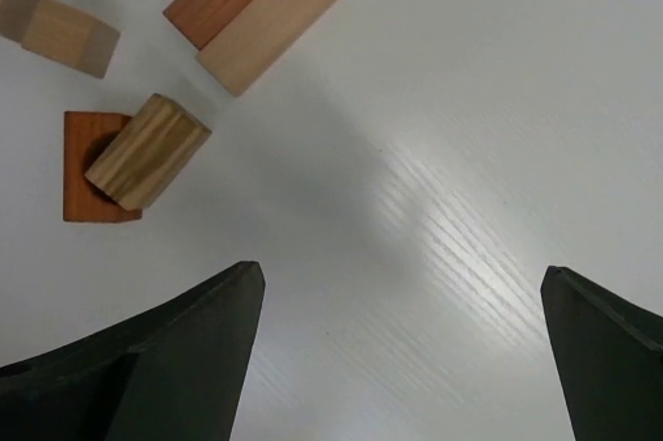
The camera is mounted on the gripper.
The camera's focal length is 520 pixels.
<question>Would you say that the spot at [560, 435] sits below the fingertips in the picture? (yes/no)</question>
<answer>Yes.</answer>
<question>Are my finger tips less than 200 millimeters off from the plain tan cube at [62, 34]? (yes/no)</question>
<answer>No.</answer>
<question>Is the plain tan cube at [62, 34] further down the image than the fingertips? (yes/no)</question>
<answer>No.</answer>
